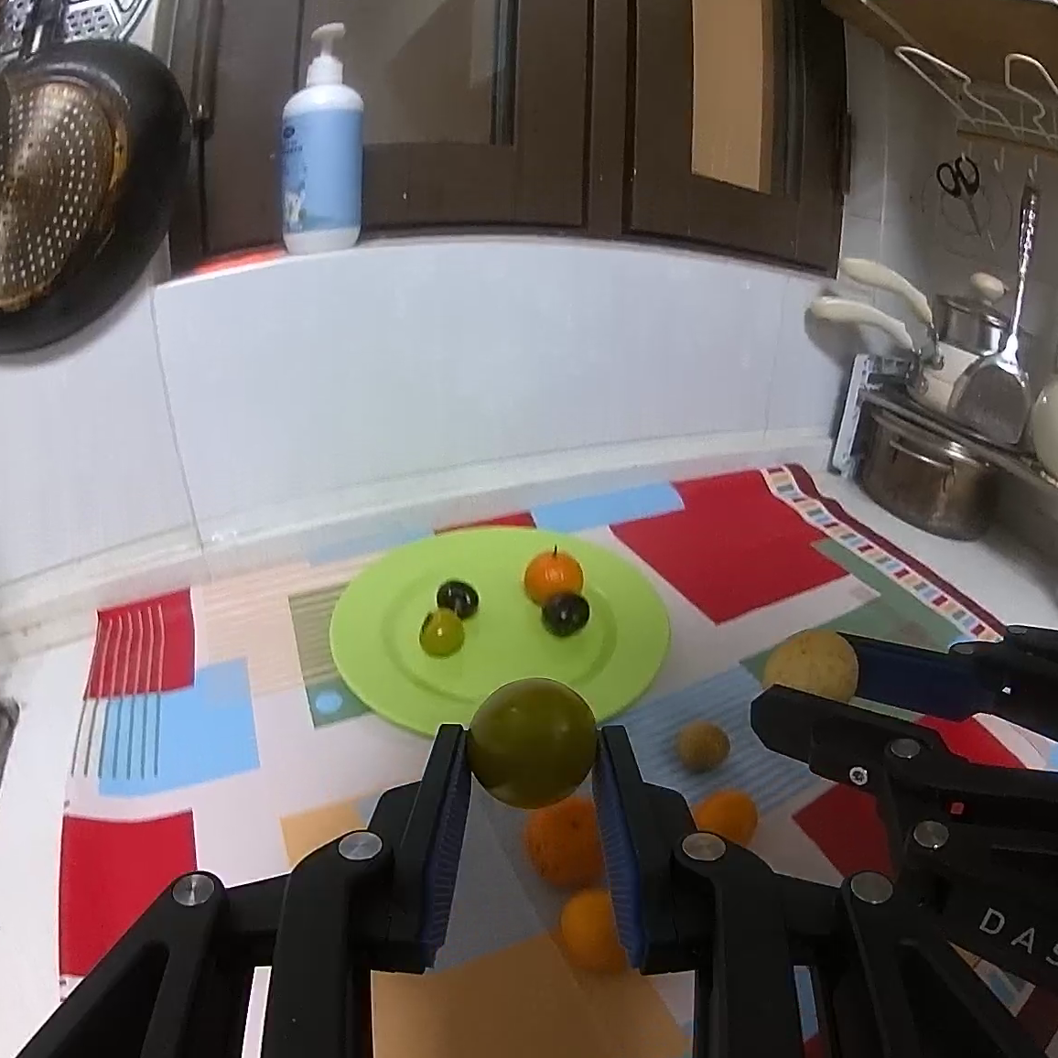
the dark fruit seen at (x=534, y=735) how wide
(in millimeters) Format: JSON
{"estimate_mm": 26}
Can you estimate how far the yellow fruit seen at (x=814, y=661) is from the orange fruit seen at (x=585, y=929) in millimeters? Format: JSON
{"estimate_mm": 134}
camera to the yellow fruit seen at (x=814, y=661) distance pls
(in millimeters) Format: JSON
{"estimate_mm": 143}
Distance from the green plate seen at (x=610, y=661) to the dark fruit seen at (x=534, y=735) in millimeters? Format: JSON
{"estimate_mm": 243}
